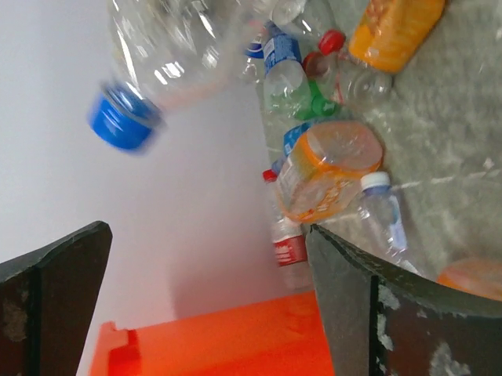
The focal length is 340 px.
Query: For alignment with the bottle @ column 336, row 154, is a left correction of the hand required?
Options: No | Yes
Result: No
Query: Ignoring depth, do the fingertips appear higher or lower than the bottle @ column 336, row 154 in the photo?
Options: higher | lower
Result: lower
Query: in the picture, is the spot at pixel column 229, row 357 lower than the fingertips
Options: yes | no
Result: yes
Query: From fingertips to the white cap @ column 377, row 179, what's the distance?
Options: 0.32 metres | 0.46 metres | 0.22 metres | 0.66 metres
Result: 0.32 metres
